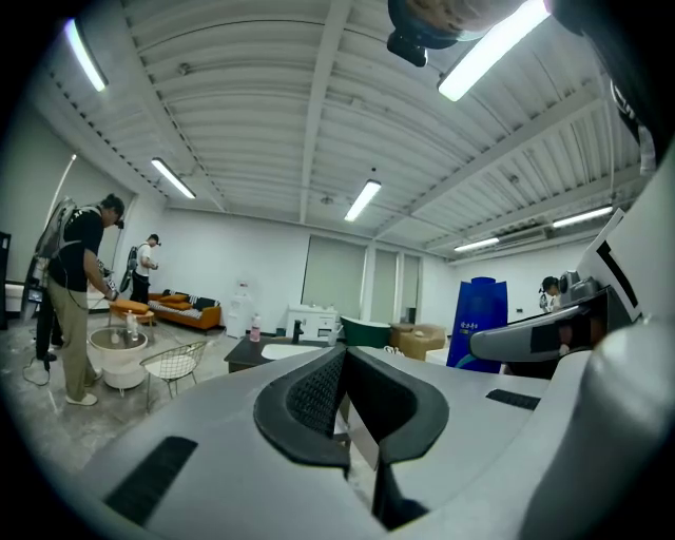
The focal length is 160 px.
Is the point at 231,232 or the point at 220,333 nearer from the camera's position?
the point at 220,333

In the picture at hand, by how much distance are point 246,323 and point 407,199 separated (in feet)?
13.081

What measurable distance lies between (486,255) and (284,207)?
5.169 metres

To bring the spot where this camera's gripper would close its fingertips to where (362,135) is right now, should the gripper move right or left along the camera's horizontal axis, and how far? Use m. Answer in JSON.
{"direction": "right", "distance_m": 0.228}

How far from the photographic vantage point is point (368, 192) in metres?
1.954

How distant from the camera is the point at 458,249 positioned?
3421mm

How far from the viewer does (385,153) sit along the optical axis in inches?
64.15

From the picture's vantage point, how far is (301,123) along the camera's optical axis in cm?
132.3

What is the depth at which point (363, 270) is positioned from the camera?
4.068 meters

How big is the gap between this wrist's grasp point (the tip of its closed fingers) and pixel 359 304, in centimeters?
392.5

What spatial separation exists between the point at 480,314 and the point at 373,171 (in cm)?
231.5

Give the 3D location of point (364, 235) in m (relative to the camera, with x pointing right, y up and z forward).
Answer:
(0.590, 0.833, 3.875)

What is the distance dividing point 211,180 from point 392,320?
5155 mm

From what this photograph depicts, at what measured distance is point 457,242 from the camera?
333.5 cm

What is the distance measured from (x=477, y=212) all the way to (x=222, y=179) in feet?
15.352

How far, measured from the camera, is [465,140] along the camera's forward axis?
3.792ft

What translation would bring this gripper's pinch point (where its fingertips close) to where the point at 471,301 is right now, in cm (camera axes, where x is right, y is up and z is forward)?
(12.9, 2.0, 2.7)

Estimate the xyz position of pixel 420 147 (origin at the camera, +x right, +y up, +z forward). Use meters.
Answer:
(0.897, 1.380, 1.427)

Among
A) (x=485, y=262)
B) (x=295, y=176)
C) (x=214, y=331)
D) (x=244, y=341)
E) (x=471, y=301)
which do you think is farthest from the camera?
(x=485, y=262)

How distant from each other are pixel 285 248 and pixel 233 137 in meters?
2.438

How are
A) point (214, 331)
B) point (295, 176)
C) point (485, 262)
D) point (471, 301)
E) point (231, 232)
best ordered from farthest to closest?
point (485, 262)
point (231, 232)
point (214, 331)
point (295, 176)
point (471, 301)

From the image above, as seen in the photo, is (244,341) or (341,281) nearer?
(244,341)

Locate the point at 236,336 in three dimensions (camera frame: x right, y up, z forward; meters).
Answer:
(-2.035, -1.332, 2.670)

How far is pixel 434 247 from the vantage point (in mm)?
3986

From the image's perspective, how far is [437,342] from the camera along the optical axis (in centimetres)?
260.7

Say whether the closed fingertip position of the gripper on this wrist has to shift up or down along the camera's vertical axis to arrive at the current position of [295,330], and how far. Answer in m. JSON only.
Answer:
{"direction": "down", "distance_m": 0.418}
